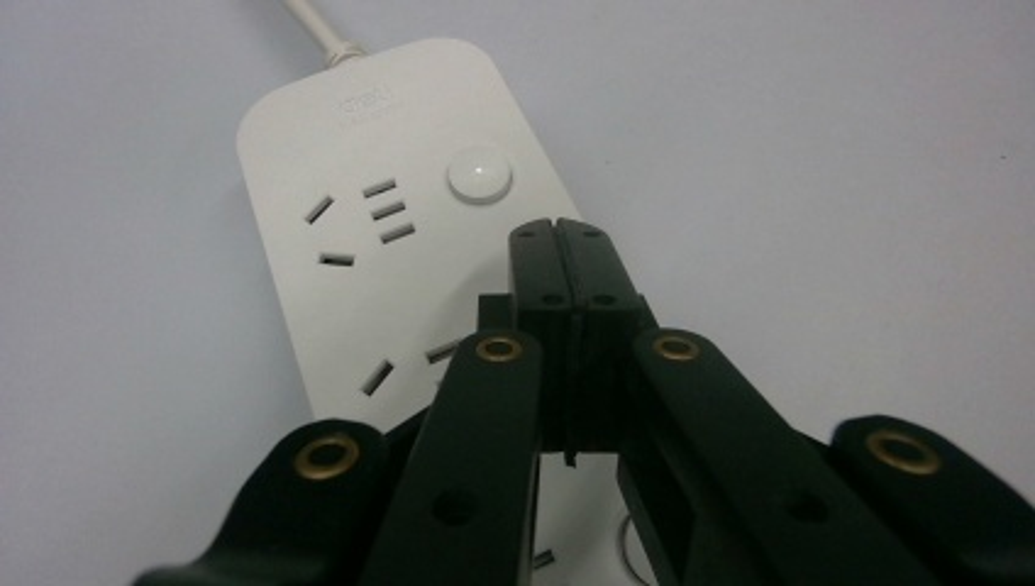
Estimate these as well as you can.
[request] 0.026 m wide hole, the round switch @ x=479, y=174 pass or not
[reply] yep
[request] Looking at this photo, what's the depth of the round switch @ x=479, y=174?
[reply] about 12.4 cm
